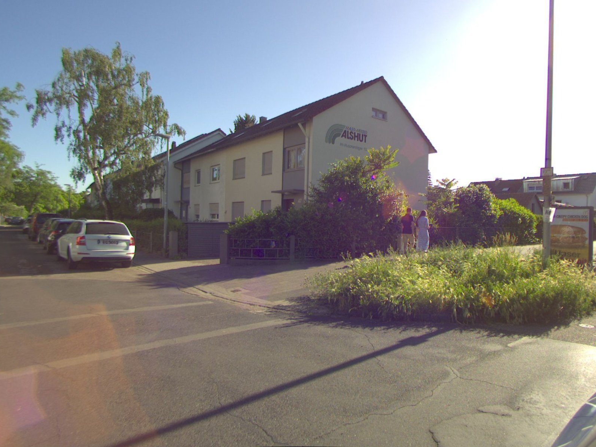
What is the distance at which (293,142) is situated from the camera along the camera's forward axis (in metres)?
19.6

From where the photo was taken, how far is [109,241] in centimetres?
1086

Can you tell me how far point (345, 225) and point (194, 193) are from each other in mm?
20748

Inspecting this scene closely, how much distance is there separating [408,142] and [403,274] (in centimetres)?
1767

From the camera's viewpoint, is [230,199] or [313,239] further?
[230,199]

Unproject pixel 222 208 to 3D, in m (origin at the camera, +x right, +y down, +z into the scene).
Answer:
(-5.34, -1.03, 26.33)

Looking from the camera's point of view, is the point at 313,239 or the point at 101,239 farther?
the point at 313,239

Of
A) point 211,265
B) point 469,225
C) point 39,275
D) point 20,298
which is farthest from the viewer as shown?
point 469,225

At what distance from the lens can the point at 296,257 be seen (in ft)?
39.8

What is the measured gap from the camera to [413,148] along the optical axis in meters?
23.0

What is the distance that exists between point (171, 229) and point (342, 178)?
690 cm

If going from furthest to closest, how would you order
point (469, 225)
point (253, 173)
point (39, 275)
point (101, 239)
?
point (253, 173), point (469, 225), point (101, 239), point (39, 275)

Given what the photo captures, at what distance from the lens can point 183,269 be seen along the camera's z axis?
11.3m

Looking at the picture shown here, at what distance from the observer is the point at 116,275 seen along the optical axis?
990 centimetres

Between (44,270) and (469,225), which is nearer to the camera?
(44,270)

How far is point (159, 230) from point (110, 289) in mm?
7865

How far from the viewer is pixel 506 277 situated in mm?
6662

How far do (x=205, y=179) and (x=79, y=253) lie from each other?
1899 cm

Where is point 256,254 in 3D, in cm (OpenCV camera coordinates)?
(-139, 102, 1241)

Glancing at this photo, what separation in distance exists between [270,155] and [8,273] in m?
14.2

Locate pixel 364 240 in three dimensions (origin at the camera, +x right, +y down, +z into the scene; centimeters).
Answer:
(237, 58, 1317)

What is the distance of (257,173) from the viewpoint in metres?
22.4

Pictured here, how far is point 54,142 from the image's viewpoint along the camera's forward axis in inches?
969
